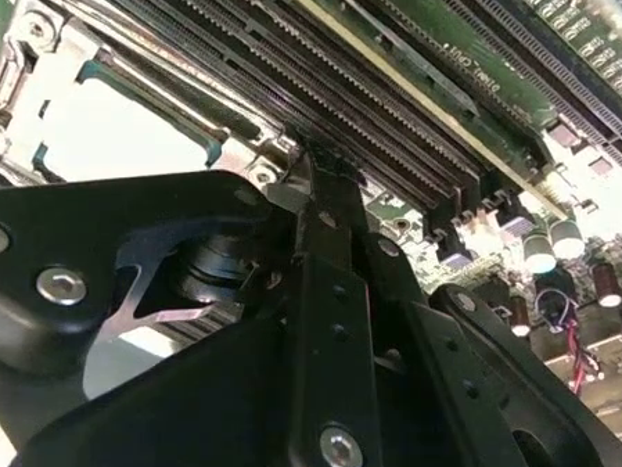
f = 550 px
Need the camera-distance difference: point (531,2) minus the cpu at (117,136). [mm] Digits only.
-33

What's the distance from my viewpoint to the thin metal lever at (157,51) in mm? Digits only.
134

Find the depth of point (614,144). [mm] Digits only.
127

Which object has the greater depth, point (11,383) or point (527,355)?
point (527,355)

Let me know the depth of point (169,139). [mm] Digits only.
148

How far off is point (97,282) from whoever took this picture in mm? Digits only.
73

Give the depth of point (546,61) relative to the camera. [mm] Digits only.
114

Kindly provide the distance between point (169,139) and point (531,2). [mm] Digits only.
94

